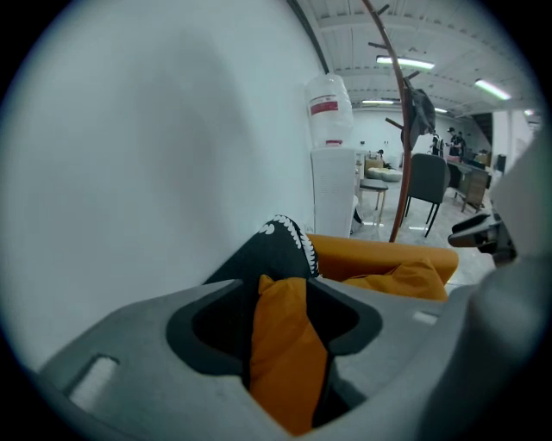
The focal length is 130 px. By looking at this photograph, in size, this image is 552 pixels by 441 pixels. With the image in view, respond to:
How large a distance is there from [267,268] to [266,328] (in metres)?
0.126

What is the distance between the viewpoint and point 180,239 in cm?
17.5

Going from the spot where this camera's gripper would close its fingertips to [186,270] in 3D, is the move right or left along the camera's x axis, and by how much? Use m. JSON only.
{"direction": "left", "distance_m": 0.156}

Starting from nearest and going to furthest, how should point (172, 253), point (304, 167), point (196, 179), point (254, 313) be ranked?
point (172, 253) → point (196, 179) → point (254, 313) → point (304, 167)

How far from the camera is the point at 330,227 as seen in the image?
3.171 feet

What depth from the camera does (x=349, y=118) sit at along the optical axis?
2.102ft

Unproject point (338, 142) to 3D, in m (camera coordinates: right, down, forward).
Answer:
(0.395, -0.480, 0.709)

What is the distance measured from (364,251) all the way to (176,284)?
0.495 meters

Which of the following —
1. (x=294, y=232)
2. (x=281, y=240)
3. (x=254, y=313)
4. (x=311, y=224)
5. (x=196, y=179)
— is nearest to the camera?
(x=196, y=179)

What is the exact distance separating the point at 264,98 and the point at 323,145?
57.4cm

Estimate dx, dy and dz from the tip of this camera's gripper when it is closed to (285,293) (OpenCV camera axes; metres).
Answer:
(0.010, 0.093, 0.123)

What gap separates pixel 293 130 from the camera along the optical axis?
52.0 centimetres

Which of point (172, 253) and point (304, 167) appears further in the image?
point (304, 167)

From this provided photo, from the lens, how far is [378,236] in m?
1.110

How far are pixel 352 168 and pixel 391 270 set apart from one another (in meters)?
0.613

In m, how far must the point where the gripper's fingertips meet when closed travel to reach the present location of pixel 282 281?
0.174

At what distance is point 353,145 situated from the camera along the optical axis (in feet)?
2.435

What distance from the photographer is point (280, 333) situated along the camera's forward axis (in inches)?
7.19

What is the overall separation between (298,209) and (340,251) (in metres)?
0.299

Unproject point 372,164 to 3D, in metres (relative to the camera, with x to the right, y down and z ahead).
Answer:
(2.794, -1.581, 3.122)

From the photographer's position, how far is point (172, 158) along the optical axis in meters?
0.151

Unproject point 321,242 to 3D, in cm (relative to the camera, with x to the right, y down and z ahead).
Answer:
(16.1, 8.6, 44.5)

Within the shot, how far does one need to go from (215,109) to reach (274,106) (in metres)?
0.273

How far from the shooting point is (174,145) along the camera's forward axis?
0.489ft

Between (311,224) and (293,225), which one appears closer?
(293,225)

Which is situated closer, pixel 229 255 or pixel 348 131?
pixel 229 255

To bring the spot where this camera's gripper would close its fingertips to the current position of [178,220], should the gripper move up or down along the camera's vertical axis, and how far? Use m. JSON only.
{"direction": "up", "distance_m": 0.049}
